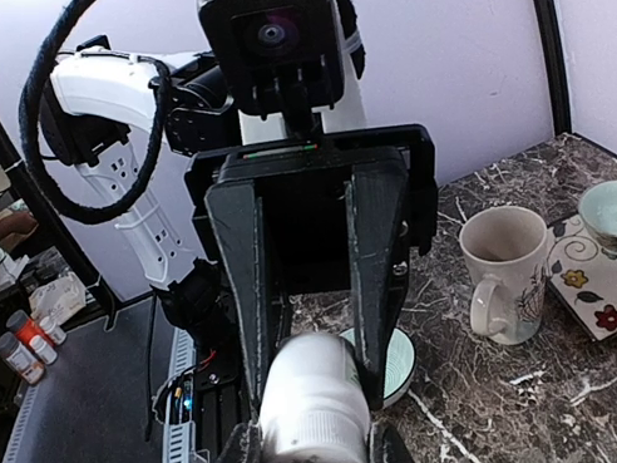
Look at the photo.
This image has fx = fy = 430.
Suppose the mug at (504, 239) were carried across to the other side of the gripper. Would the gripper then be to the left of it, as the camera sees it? no
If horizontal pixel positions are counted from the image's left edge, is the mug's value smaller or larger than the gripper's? larger
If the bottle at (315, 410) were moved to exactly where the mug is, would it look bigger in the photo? no
